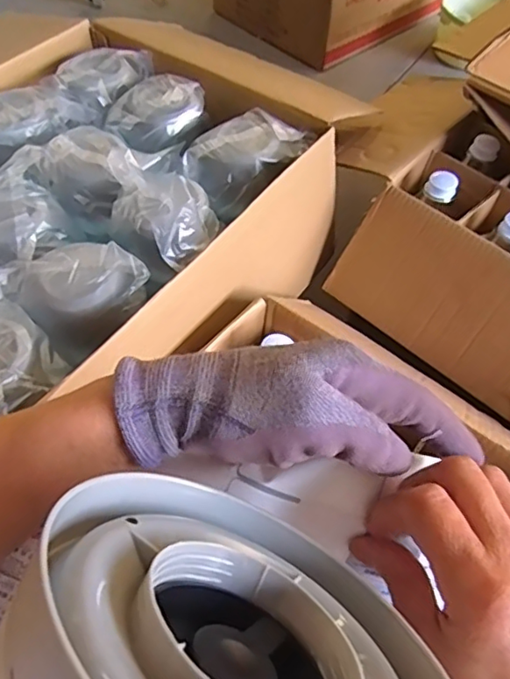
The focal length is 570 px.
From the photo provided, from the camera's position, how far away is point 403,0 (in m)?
1.583

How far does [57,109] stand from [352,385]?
0.664 m

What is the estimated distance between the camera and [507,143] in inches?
33.12

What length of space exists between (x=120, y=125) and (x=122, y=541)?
669 mm

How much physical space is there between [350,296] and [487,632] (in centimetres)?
64.6

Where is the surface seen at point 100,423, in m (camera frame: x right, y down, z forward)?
(-0.068, 0.037, 0.251)

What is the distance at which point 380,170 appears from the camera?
821mm

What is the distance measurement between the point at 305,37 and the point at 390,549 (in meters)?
1.510

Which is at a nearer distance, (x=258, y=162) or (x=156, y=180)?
(x=156, y=180)

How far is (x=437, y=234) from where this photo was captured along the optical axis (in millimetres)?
766

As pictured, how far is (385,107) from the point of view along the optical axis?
0.940 m

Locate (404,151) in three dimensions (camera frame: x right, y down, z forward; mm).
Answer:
(218, -274, 829)

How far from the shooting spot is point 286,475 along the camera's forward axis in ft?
0.897

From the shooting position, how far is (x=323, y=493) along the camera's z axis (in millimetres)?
277

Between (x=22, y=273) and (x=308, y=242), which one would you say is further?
(x=308, y=242)

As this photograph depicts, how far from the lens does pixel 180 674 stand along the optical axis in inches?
5.79

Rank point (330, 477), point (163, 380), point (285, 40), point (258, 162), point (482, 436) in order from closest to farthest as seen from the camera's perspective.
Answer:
point (163, 380) < point (330, 477) < point (482, 436) < point (258, 162) < point (285, 40)

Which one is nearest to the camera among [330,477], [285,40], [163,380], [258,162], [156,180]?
[163,380]

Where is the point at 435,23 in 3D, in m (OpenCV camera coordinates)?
(0.518, -0.907, 1.619)

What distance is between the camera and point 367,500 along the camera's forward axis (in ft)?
0.919

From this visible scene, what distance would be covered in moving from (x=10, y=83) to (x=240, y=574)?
793mm

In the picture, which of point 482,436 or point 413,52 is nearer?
point 482,436

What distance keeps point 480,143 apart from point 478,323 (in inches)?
11.67
